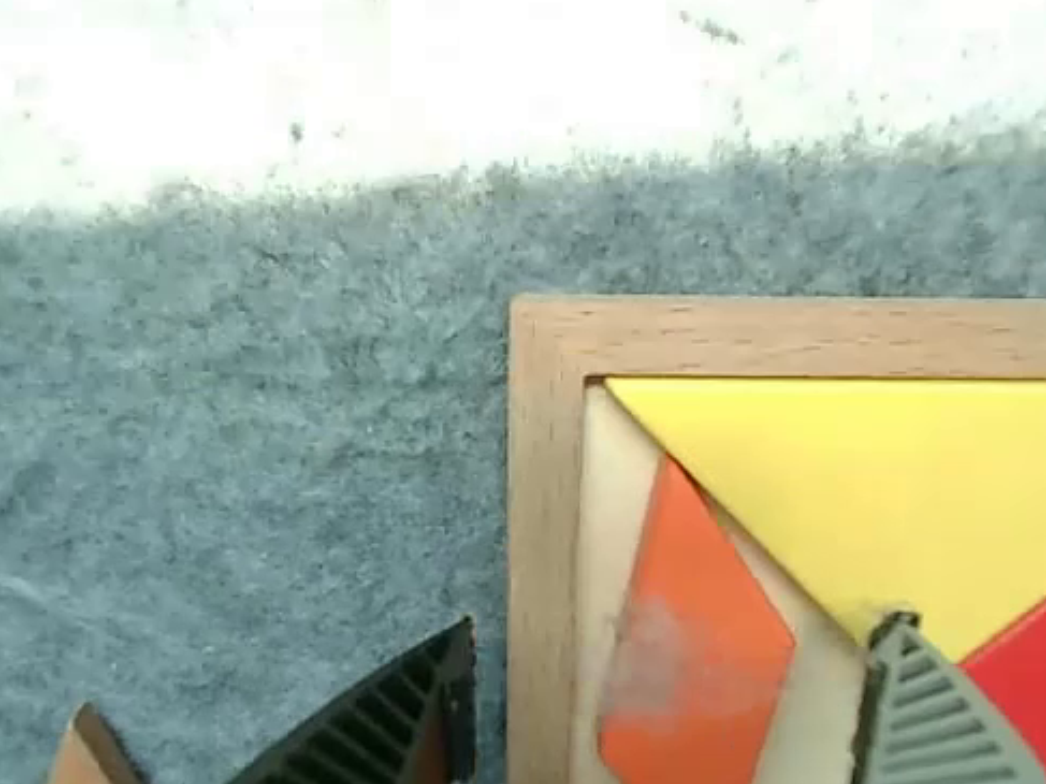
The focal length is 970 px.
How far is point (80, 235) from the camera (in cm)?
13.3
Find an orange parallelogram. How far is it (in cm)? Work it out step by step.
Position in the image: (699, 660)
Opposite edges: (615, 654), (778, 695)
Size in the image = sqrt((778 - 615)**2 + (695 - 654)**2) = 168 px
True size ~ 2.5 cm
Depth = focal length * true size / size in the image = 970 * 2.5 / 168 = 14.4 cm
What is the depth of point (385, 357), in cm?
13.8
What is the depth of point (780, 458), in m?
0.135
